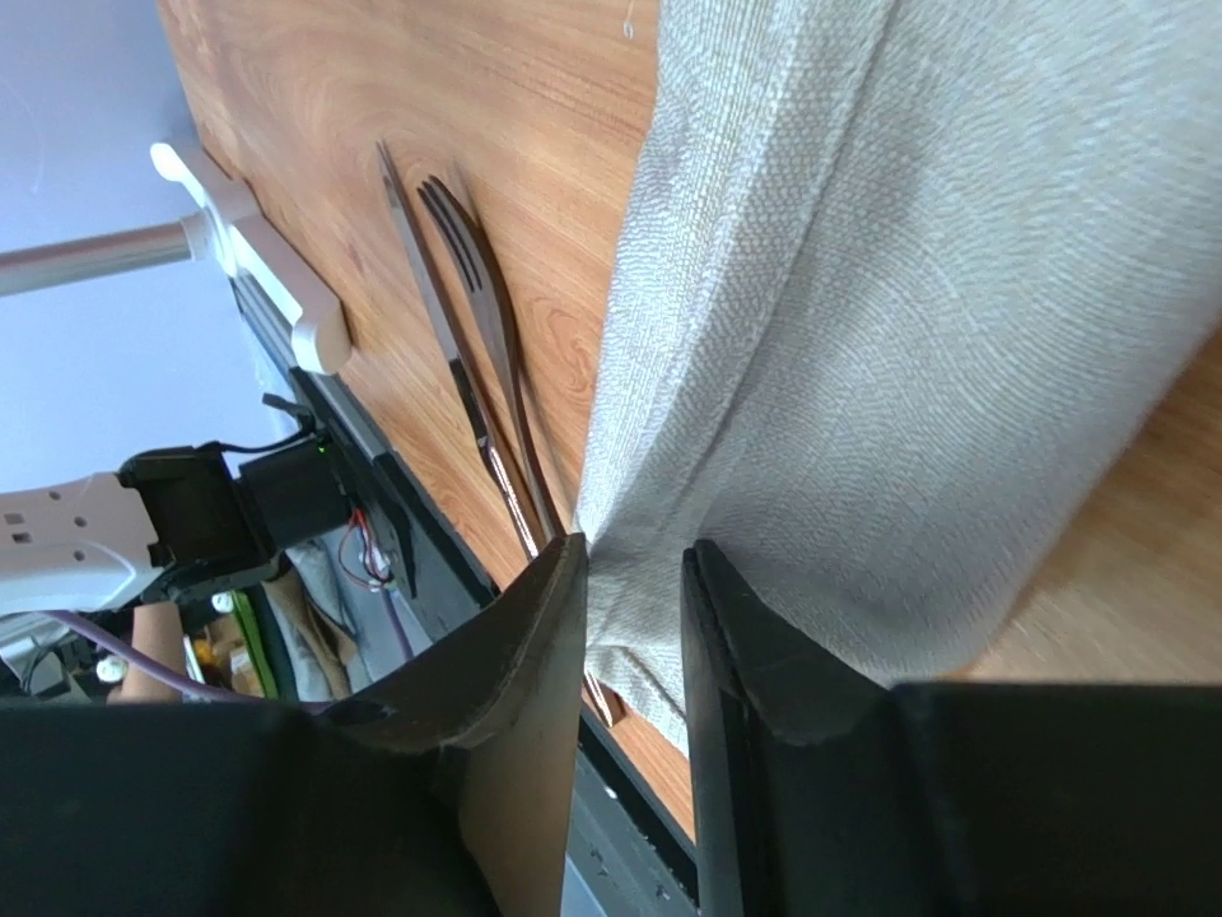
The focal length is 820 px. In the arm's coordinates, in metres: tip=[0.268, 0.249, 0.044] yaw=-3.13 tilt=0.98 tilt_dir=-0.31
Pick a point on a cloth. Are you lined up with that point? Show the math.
Cloth: at (975, 192)
Spot straight below the gripper: (630, 550)
Gap right in the picture ≈ 0.036 m
Gap up in the picture ≈ 0.068 m
Picture right, in the arm's axes = (cos(yaw), sin(yaw)) = (cos(-3.13), sin(-3.13)) = (-1.000, -0.012)
Picture up, in the arm's axes = (-sin(yaw), cos(yaw)) = (0.012, -1.000)
Move = gap right × picture right + gap up × picture up = 0.036 × (-1.000, -0.012) + 0.068 × (0.012, -1.000) = (-0.035, -0.068) m
New position = tip + move = (0.268, 0.249) + (-0.035, -0.068) = (0.233, 0.181) m
Distance to move = √((-0.035)² + (-0.068)²) = 0.076 m
Lined up (within 0.02 m)? 0.076 ≥ 0.02, so no
